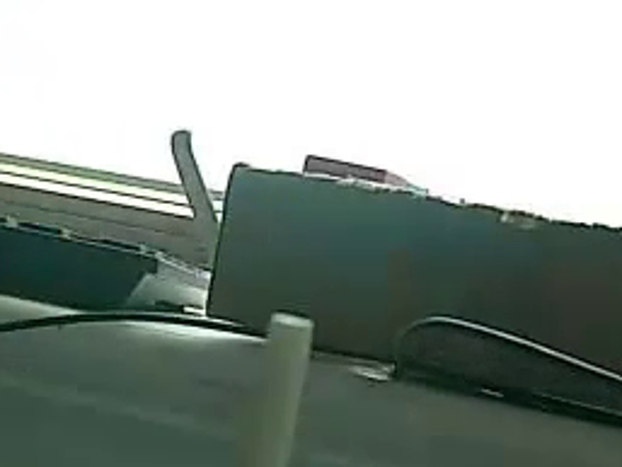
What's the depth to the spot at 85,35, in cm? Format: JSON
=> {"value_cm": 76.9}
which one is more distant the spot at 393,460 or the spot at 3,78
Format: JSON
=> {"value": "spot at 3,78"}
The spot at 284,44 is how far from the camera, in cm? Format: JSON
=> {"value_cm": 73.6}
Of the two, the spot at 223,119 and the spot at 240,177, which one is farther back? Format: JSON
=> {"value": "spot at 223,119"}
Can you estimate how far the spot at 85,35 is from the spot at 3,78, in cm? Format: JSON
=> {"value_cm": 7.7}
